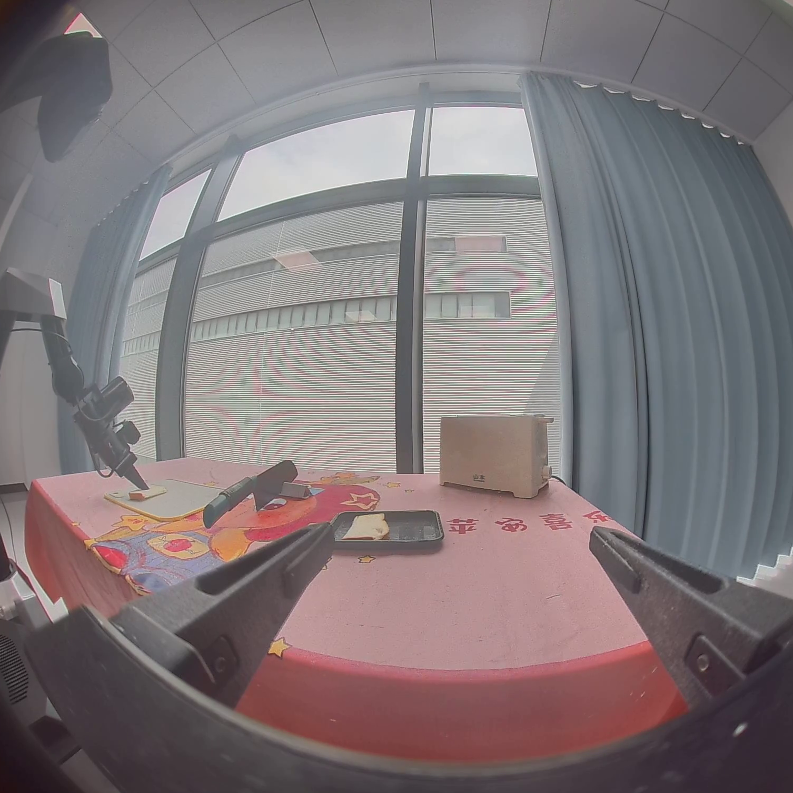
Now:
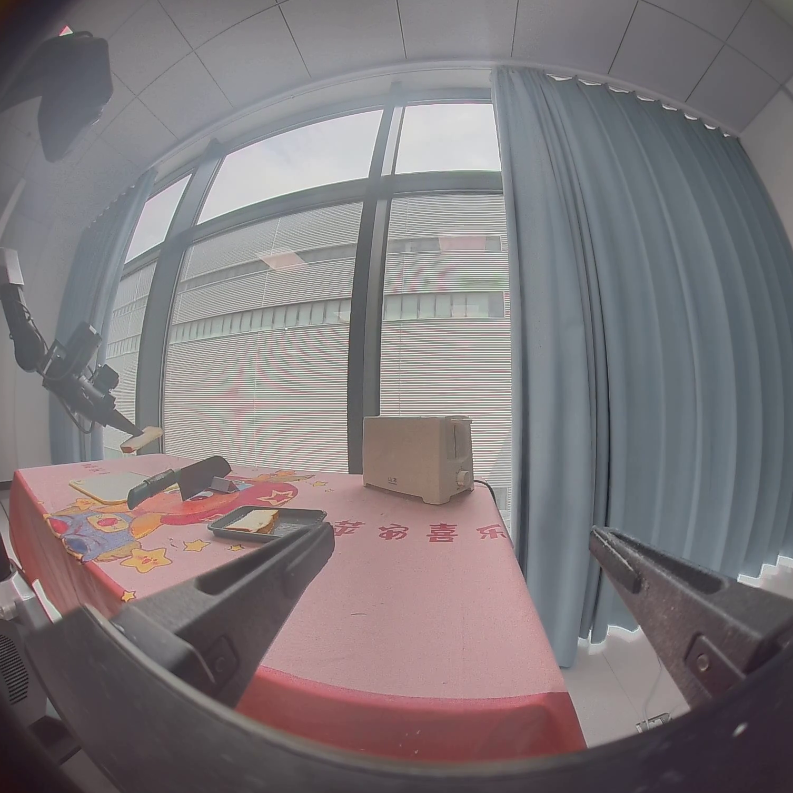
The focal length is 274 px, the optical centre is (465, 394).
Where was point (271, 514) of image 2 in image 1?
[381, 519]
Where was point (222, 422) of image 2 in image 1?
[235, 418]
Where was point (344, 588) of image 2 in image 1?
[530, 573]
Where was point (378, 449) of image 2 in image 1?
[460, 447]
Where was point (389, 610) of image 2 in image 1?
[585, 579]
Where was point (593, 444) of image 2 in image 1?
[635, 443]
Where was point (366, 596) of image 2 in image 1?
[556, 575]
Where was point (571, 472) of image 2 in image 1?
[617, 467]
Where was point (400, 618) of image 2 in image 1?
[600, 582]
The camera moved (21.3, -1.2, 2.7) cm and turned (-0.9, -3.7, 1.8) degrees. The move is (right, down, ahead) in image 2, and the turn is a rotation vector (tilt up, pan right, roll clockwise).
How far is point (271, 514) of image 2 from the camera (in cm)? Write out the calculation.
Match in image 1: (381, 519)
Lens distortion: too large to triangulate
Depth ~ 35.9 cm
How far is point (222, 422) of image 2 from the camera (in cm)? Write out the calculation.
Match in image 1: (235, 418)
Lens distortion: too large to triangulate
Depth ~ 107.0 cm
